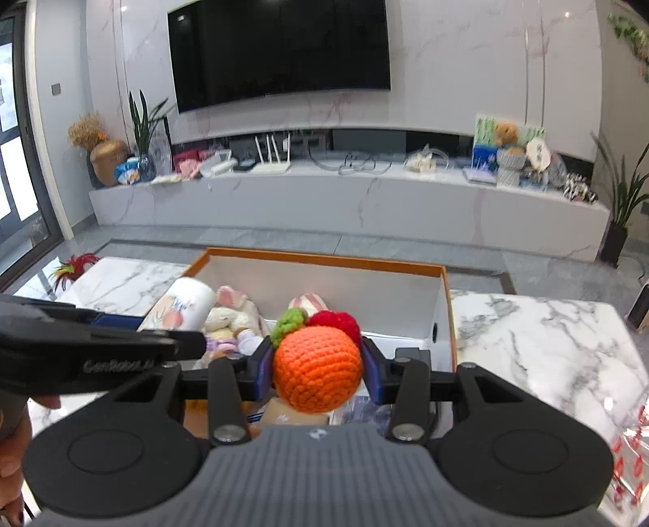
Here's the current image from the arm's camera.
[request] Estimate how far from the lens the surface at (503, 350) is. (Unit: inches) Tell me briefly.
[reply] Relative to the camera, the surface at (503, 350) sits at a depth of 13.6 in.
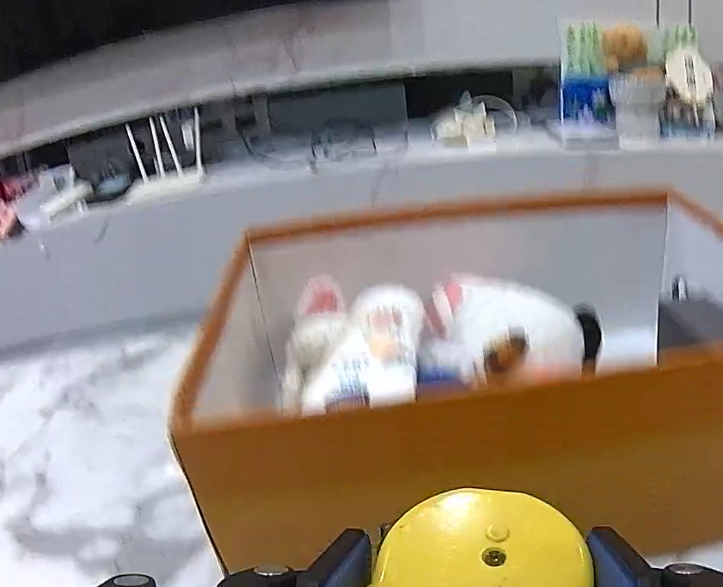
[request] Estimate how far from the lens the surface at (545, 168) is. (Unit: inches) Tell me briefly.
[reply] Relative to the camera, the surface at (545, 168) sits at a depth of 57.6 in.
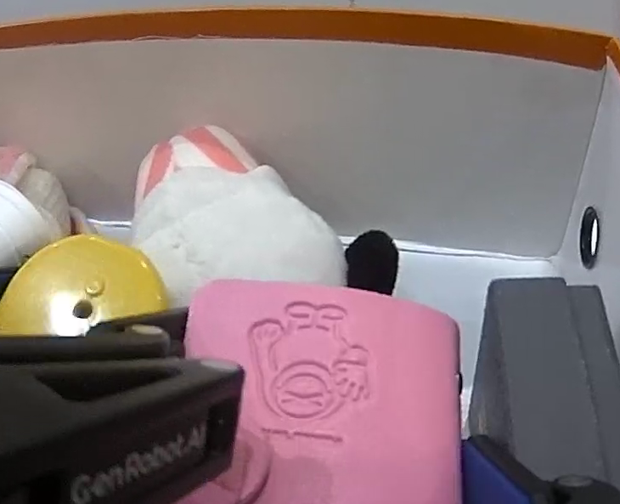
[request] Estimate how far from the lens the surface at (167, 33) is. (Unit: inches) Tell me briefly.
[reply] Relative to the camera, the surface at (167, 33) sits at a depth of 9.2 in.
